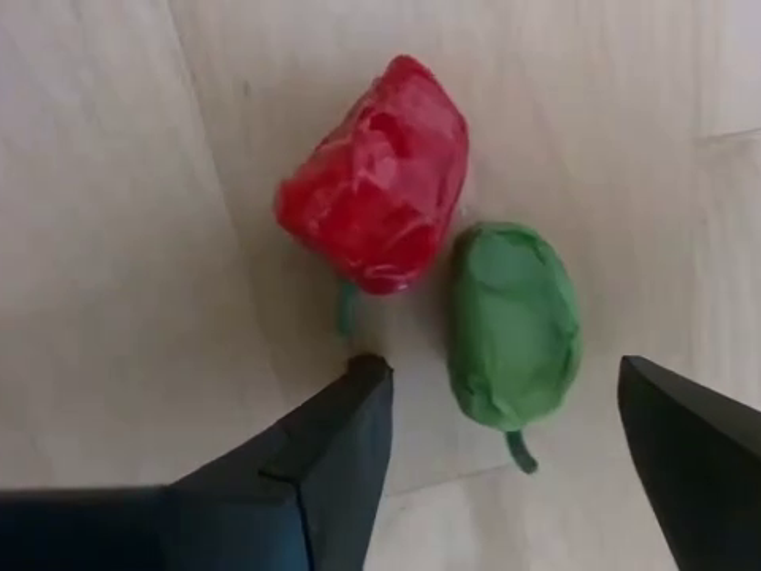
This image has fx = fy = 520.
The width of the small red plastic pepper is 3 cm.
Measured from the camera, the small red plastic pepper is 7 cm away.
